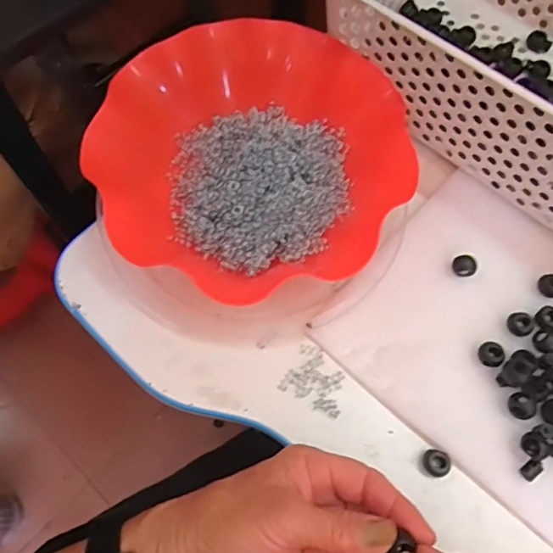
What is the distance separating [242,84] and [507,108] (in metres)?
0.21

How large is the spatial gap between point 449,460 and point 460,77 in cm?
25.5

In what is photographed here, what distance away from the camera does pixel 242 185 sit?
0.40 meters

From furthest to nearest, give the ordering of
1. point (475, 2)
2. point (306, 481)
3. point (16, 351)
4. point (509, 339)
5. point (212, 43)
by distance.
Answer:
point (16, 351) > point (475, 2) > point (212, 43) > point (509, 339) > point (306, 481)

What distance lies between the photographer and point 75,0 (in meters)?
0.39

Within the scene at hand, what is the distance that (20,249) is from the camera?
2.712ft

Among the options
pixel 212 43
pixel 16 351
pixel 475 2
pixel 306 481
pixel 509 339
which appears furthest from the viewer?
pixel 16 351

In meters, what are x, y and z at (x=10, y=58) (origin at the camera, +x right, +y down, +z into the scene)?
(-0.188, -0.154, 0.369)

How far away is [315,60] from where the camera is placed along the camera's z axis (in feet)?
1.35

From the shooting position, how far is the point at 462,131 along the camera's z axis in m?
0.39

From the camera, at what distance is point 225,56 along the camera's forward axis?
0.42 meters

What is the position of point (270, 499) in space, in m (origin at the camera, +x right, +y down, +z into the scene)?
(-0.003, 0.120, 0.281)

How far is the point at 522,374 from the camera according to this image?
1.130ft

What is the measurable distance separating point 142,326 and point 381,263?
18.4cm

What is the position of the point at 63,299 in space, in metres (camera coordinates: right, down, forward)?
(-0.161, 0.018, 0.393)

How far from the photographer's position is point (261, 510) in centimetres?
27.9

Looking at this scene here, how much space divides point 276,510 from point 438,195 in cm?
27.1

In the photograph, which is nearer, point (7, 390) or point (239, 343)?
point (239, 343)

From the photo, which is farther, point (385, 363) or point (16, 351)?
point (16, 351)

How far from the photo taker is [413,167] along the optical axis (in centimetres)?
36.1

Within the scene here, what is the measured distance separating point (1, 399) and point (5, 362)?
0.08m

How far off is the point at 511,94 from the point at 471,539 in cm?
28.5

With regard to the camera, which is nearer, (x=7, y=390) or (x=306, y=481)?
(x=306, y=481)
